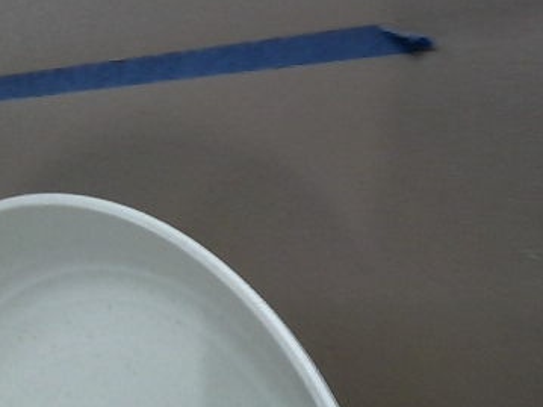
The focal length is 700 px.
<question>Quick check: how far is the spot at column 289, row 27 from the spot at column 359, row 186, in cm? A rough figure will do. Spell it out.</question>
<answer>six centimetres</answer>
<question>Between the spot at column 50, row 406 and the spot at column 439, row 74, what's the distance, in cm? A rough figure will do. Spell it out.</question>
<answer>fifteen centimetres</answer>
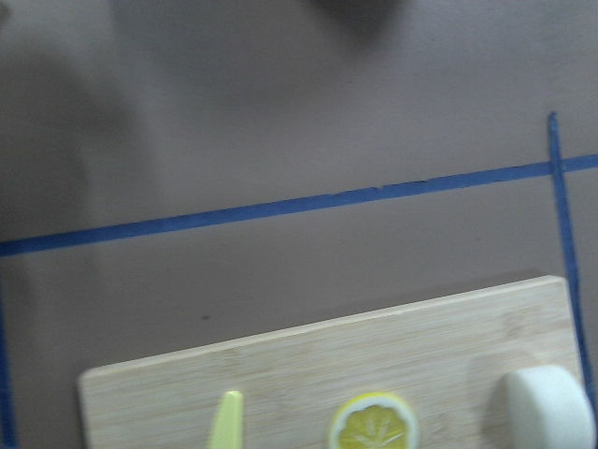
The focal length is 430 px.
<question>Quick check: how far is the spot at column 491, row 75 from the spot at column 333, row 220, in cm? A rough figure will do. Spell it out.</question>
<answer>sixteen centimetres</answer>
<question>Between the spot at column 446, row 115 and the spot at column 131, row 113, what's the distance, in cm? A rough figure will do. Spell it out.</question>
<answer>twenty-two centimetres</answer>
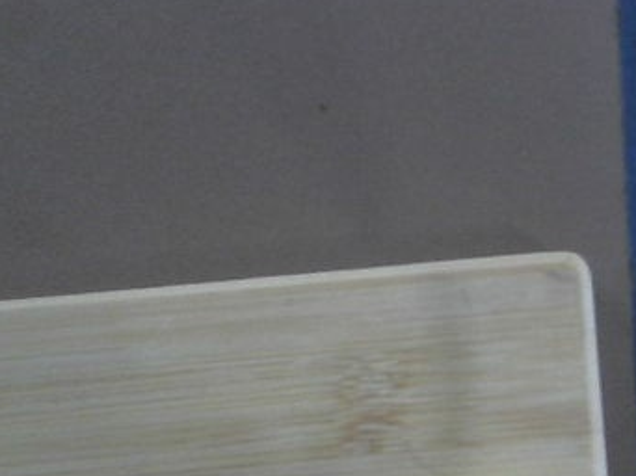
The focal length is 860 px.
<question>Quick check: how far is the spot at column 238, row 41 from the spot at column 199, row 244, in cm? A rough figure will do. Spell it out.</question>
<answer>four centimetres</answer>
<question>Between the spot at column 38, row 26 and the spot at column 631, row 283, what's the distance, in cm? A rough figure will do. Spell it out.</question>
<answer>thirteen centimetres</answer>
